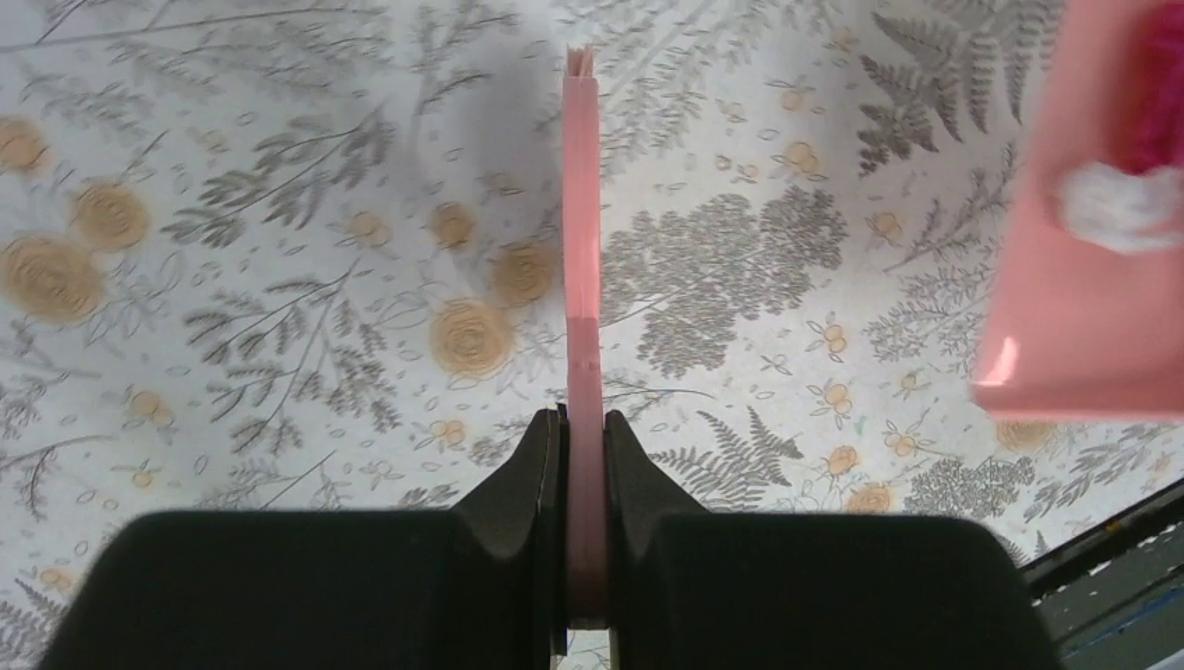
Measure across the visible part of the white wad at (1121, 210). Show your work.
Physical span ≈ 2.5 cm
Opposite edges: (1121, 172), (1121, 251)
Span in pixels = 251 - 172 = 79 px
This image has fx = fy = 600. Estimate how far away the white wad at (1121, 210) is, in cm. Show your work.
Depth = focal length · physical span / span in pixels = 600 · 2.5 / 79 = 19.0 cm
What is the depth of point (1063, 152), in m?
0.20
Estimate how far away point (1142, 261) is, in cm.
20.7
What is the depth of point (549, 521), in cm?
8.1
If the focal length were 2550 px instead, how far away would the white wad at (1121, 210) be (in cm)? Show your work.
Depth = focal length · physical span / span in pixels = 2550 · 2.5 / 79 = 80.7 cm
